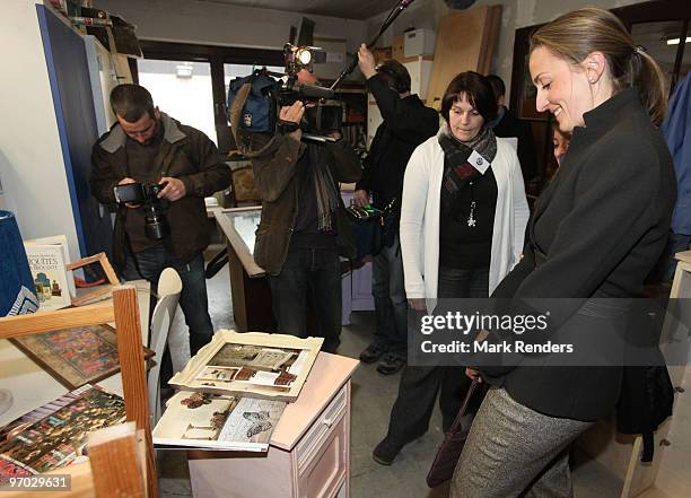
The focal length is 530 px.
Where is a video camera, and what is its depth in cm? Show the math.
Pixel: (282, 96)
Edges: (228, 102), (333, 95)
Size in the image = √((333 − 228)² + (102 − 95)²) = 105 px
Physical size ≈ 43.1 cm
Distance = focal length × physical size ÷ size in the image = 530 × 43.1 ÷ 105 = 217.6 cm
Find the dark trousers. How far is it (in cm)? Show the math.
Pixel: (436, 378)
Edges: (409, 442), (472, 270)
Size in the image = √((472 − 409)² + (442 − 270)²) = 183 px
Physical size ≈ 79.8 cm
Distance = focal length × physical size ÷ size in the image = 530 × 79.8 ÷ 183 = 231.1 cm
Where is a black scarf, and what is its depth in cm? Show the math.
Pixel: (461, 164)
Edges: (442, 210), (486, 124)
Size in the image = √((486 − 442)² + (210 − 124)²) = 97 px
Physical size ≈ 37.7 cm
Distance = focal length × physical size ÷ size in the image = 530 × 37.7 ÷ 97 = 206.0 cm
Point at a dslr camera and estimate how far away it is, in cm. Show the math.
Pixel: (147, 204)
Edges: (128, 183), (168, 234)
Size in the image = √((168 − 128)² + (234 − 183)²) = 65 px
Physical size ≈ 29.2 cm
Distance = focal length × physical size ÷ size in the image = 530 × 29.2 ÷ 65 = 238.1 cm
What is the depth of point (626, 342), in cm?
140.2
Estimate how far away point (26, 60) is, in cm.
217.4
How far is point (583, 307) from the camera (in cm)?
136.5
